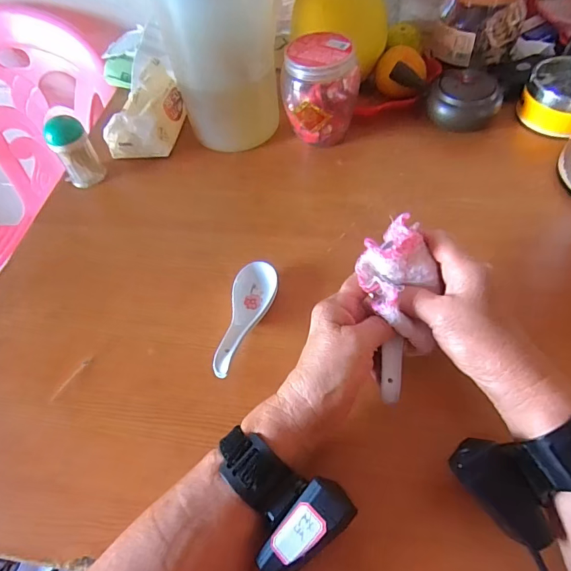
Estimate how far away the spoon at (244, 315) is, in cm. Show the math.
Edges: (265, 261), (218, 378)
Real size across the view: about 12.2 cm
Apparent size = sqrt((265 - 218)^2 + (378 - 261)^2) = 126 px
Focal length: about 420 px
Depth = focal length * real size / apparent size = 420 * 12.2 / 126 = 40.7 cm
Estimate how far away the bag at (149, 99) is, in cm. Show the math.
Edges: (159, 30), (111, 154)
Real size across the view: about 17.7 cm
Apparent size = sqrt((159 - 111)^2 + (154 - 30)^2) = 133 px
Depth = focal length * real size / apparent size = 420 * 17.7 / 133 = 55.9 cm
